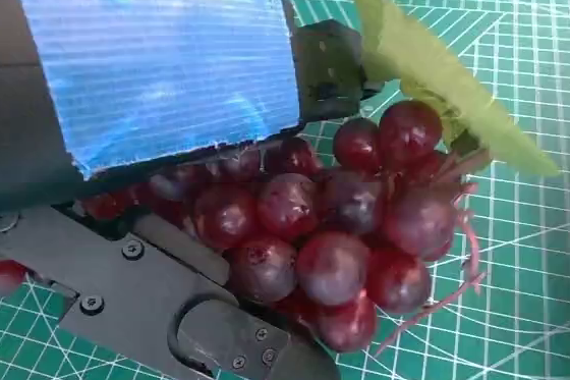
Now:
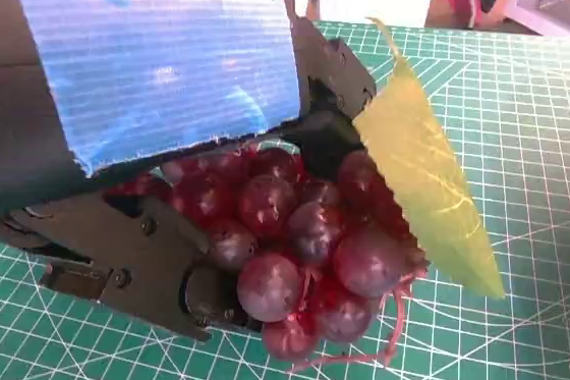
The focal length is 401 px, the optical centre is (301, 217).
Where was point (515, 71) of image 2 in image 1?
[557, 24]
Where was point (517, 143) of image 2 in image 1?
[557, 113]
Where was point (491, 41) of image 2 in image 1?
out of view
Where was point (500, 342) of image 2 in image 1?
[532, 353]
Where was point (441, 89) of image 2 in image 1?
[469, 47]
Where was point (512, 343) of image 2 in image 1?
[546, 354]
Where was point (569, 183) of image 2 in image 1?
out of view
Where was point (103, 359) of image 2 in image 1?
[103, 366]
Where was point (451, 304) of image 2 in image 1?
[478, 307]
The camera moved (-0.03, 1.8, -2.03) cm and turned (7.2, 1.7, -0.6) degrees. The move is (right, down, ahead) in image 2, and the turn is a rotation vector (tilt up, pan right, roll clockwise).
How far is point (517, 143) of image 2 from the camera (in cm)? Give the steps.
Match in image 1: (557, 113)
Lens distortion: small
Without the rotation = (557, 113) rotated by (-7.2, -1.7, 0.6) degrees = (536, 169)
Parallax in y = 169 - 143 = 26 px
Pixels from centre = 169 - 217 = -48 px
Depth = (focal length * move down - pixels from centre * move ahead) / parallax = (401 * 1.8 - (-48) * (-2.03)) / 26 = (721.8 - 97.44) / 26 = 624.36 / 26 = 24.0 cm
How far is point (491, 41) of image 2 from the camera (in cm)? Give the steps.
Match in image 1: out of view, so can't triangulate
Depth by eye ≈ 31.5 cm
